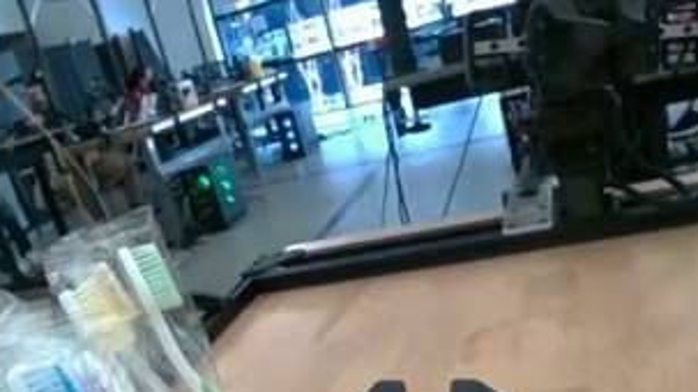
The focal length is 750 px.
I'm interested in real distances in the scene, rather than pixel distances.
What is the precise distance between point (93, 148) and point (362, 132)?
1907 millimetres

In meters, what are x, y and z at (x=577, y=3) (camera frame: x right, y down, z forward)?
(0.170, -0.142, 0.572)

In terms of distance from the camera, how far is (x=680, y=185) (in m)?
0.705

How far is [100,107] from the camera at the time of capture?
194.87 inches

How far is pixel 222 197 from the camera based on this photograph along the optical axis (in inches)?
195.37

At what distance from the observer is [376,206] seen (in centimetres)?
435.3

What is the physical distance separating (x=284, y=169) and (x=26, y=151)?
71.61 inches

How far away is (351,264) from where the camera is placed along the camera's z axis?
2.593ft

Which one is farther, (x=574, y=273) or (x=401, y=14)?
(x=401, y=14)

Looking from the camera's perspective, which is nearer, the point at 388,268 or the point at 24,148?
the point at 388,268

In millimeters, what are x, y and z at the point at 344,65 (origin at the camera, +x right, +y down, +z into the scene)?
(-32, -925, 5519)

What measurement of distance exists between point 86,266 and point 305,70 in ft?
17.398

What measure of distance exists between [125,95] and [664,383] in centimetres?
494.3

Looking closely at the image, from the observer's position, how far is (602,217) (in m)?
0.719

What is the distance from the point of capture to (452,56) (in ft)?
4.508

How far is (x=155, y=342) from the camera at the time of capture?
30.0 centimetres

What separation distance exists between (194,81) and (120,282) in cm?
524.2

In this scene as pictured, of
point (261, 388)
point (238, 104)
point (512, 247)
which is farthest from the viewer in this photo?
point (238, 104)

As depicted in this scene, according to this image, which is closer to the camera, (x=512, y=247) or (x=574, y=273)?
(x=574, y=273)

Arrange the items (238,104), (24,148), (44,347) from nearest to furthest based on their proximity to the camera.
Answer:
(44,347) → (24,148) → (238,104)

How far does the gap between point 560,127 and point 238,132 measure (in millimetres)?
4876

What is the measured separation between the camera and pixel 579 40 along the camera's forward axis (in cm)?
51.6

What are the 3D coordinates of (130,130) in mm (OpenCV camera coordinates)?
(-1371, -402, 4750)
